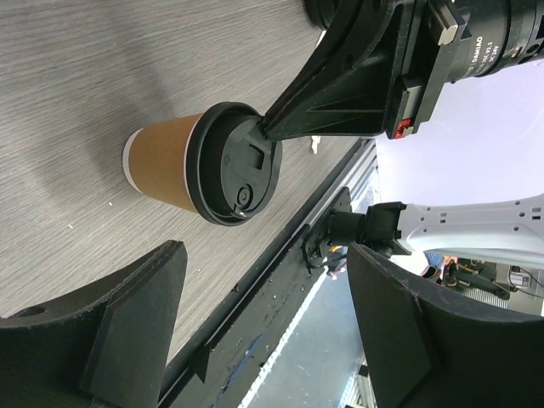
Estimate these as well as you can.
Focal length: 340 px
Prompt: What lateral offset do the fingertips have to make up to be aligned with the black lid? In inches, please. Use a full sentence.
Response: In the left-right direction, the black lid is displaced from the claw by 0.8 in to the left.

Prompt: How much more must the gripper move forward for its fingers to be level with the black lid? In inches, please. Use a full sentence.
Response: Ignoring sideways offset, the black lid is ahead of the fingertips along the approach axis by 3.0 in.

